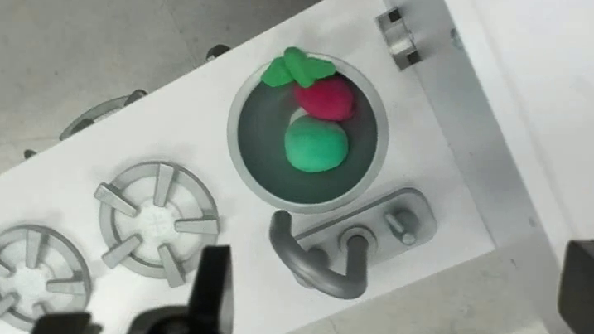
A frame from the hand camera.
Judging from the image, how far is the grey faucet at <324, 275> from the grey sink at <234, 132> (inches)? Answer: about 8.0 in
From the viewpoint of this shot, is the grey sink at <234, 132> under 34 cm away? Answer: nope
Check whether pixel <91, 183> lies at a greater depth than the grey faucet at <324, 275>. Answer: yep
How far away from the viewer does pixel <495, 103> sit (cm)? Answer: about 22.3 cm
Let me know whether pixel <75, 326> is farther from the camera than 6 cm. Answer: yep
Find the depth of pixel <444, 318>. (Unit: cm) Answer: about 107.1 cm
